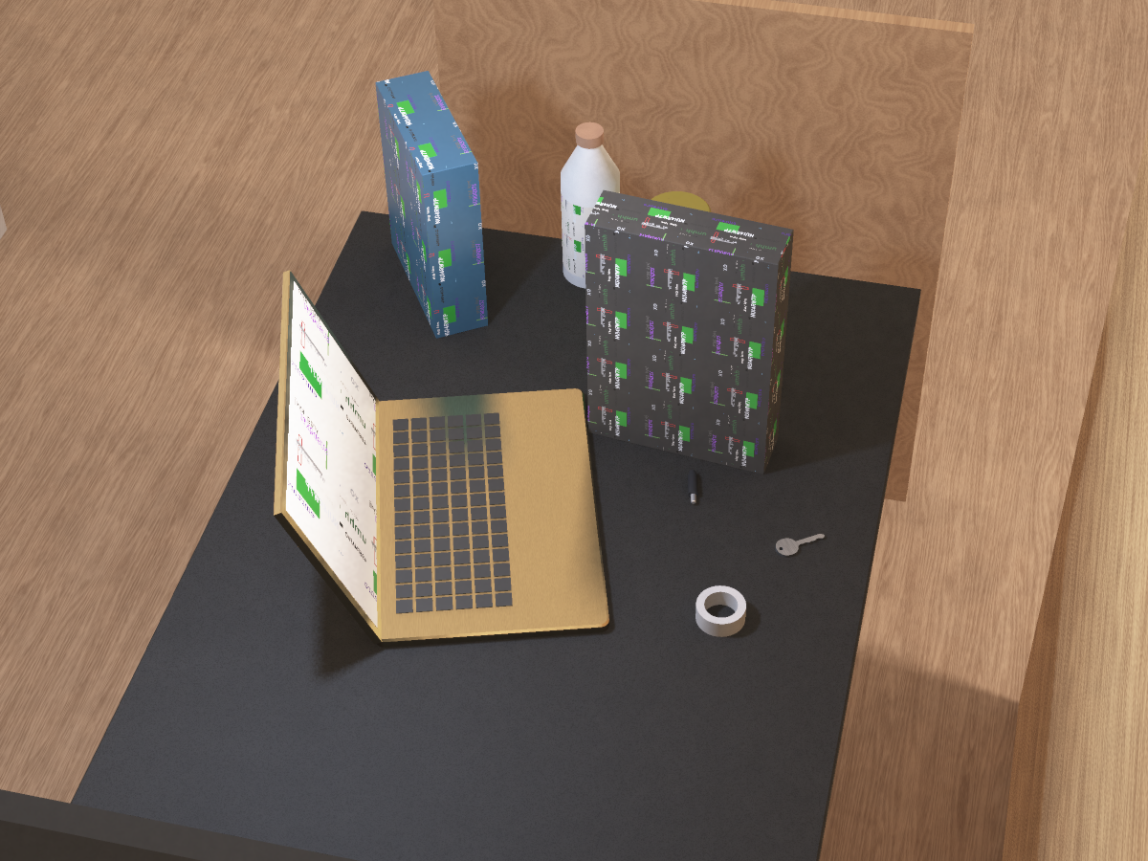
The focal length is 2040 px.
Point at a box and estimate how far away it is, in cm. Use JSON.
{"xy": [433, 203], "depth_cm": 210.7}
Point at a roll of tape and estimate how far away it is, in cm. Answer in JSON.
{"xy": [723, 599], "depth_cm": 195.7}
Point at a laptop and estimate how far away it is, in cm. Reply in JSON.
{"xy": [435, 499], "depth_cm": 204.9}
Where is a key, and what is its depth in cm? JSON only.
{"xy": [793, 546], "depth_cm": 200.9}
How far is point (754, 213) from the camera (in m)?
2.72
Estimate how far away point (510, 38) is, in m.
2.61
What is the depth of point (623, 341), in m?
2.02
